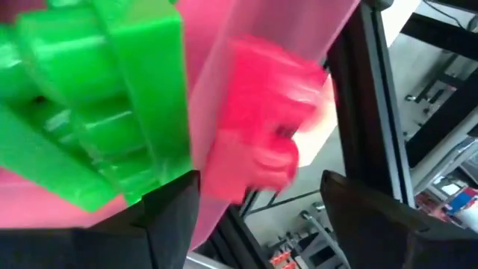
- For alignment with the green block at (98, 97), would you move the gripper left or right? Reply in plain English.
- Looks like left.
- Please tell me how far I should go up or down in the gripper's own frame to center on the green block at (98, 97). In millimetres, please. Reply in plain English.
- Shift 40 mm up to line up.
